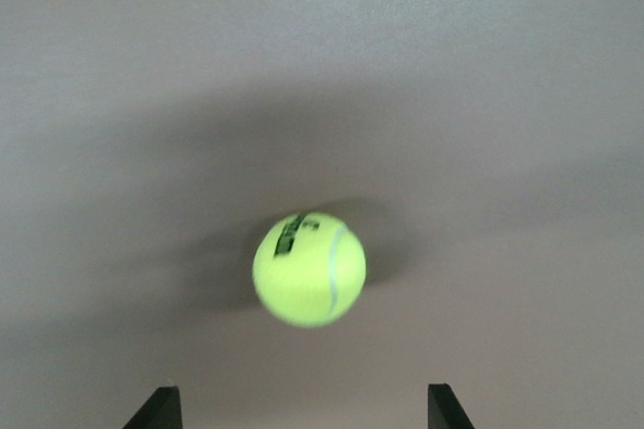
the yellow-green tennis ball fingertip range (inches): 3.6
